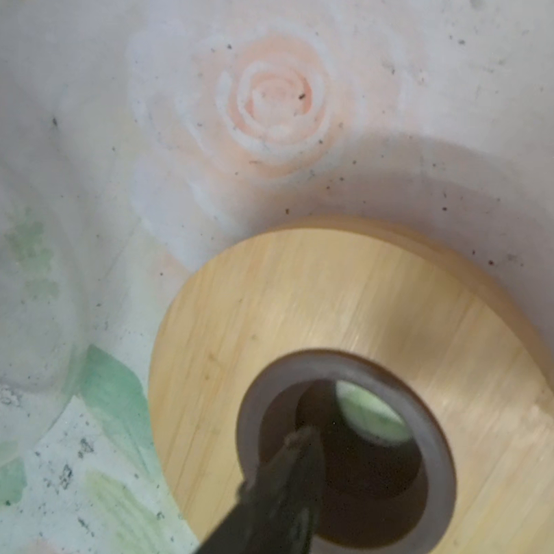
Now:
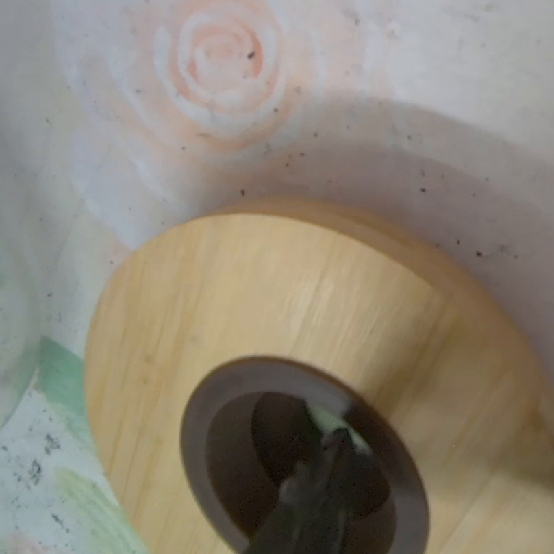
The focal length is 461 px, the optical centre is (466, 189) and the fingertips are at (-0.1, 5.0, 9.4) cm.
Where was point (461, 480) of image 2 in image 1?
[483, 449]
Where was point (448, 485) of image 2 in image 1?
[473, 453]
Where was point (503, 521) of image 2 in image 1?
[519, 483]
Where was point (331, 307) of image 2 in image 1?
[376, 303]
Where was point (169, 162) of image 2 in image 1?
[222, 185]
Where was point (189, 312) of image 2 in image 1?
[251, 314]
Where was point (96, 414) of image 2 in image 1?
[157, 411]
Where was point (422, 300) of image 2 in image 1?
[453, 294]
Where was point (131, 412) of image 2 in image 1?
[191, 407]
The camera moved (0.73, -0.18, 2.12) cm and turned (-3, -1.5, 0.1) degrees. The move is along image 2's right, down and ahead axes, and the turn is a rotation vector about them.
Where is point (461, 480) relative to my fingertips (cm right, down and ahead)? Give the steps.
Match in image 1: (483, 449)
Lens distortion: small
Corrected for the turn = (483, 449) rotated by (3, 1.5, -0.1) degrees = (495, 418)
Shift in y = 418 − 480 = -62 px
Pixels from centre = 418 − 189 = 229 px
Depth = (focal length × move down − pixels from centre × move ahead) ÷ shift = (461 × (-0.18) − 229 × 2.12) ÷ (-62) = (-82.98 − 485.48) ÷ (-62) = -568.46 ÷ (-62) = 9.2 cm
Right of the camera ≈ -0.1 cm
Down from the camera ≈ 5.4 cm
From the fingertips = (right, down, depth) − fingertips = (-0.1, 5.4, 9.2) − (-0.1, 5.0, 9.4) = (0.0, 0.4, -0.2) cm
Would closing now pinch that exact spot? yes
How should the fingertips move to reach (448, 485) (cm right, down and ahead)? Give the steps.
Match in image 1: (473, 453)
Lens distortion: small
Corrected for the turn = (473, 453) rotated by (3, 1.5, -0.1) degrees = (485, 422)
Shift in y = 422 − 485 = -63 px
Pixels from centre = 422 − 189 = 233 px
Depth = (focal length × move down − pixels from centre × move ahead) ÷ shift = (461 × (-0.18) − 233 × 2.12) ÷ (-63) = (-82.98 − 493.96) ÷ (-63) = -576.94 ÷ (-63) = 9.2 cm
Right of the camera ≈ -0.3 cm
Down from the camera ≈ 5.5 cm
From the fingertips = (right, down, depth) − fingertips = (-0.3, 5.5, 9.2) − (-0.1, 5.0, 9.4) = (-0.2, 0.5, -0.2) cm
Would closing now pinch that exact spot? yes
